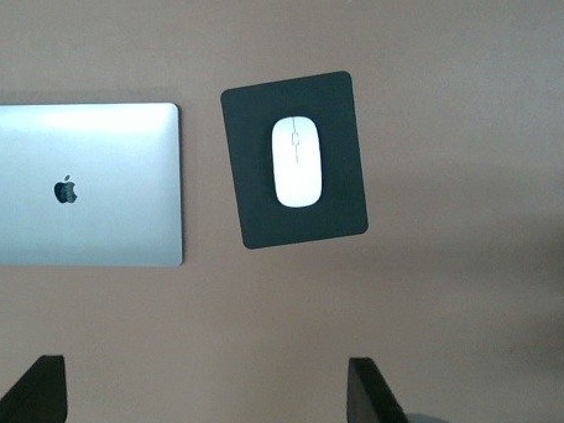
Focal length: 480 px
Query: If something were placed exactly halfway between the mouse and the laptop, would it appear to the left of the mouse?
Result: Yes
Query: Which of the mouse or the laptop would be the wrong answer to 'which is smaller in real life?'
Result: The laptop
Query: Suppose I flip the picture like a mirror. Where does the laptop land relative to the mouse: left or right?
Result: Right
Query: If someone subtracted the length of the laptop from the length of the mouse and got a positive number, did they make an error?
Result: Yes
